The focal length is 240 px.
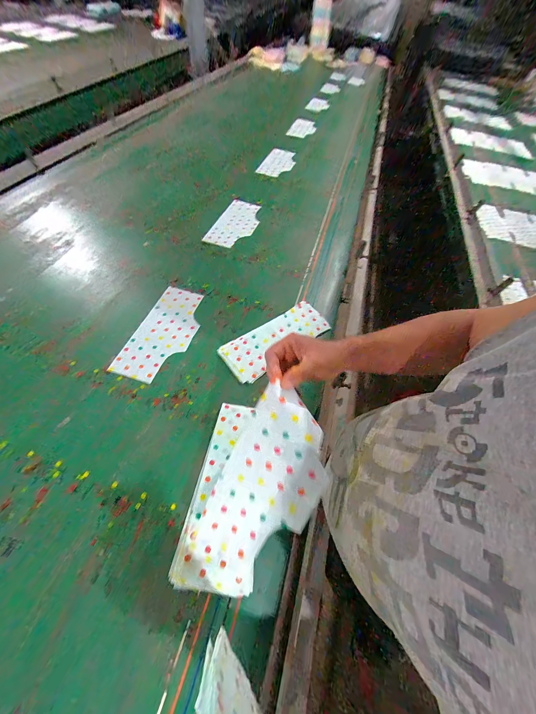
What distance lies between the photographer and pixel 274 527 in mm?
347

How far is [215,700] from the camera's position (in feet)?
0.70

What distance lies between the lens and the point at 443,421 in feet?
0.85

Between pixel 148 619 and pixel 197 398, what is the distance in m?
0.34

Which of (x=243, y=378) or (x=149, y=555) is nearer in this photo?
(x=149, y=555)

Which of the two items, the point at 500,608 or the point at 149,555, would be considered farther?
the point at 149,555

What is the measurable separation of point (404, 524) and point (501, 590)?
83mm

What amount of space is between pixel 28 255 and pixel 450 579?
1165mm

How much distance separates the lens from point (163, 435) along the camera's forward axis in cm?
49.9

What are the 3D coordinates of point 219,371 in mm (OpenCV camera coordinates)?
(-115, 33, 574)

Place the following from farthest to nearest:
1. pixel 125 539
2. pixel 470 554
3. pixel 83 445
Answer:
pixel 83 445 → pixel 125 539 → pixel 470 554

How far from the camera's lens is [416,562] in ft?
0.74

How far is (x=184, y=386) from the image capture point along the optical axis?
55.3 centimetres

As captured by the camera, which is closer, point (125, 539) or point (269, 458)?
point (269, 458)

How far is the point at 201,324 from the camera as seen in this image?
2.112 ft

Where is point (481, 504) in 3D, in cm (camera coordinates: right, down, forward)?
(17.2, 11.9, 19.7)

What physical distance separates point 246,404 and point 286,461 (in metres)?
0.21

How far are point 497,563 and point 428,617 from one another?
0.08m

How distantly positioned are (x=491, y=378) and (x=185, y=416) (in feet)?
1.63

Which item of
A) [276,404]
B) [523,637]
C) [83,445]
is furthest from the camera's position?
[83,445]

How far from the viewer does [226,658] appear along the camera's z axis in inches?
11.68

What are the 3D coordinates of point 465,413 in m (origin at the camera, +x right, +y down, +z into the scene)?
(0.193, 0.056, 0.239)

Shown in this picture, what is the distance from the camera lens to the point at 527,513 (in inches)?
6.74
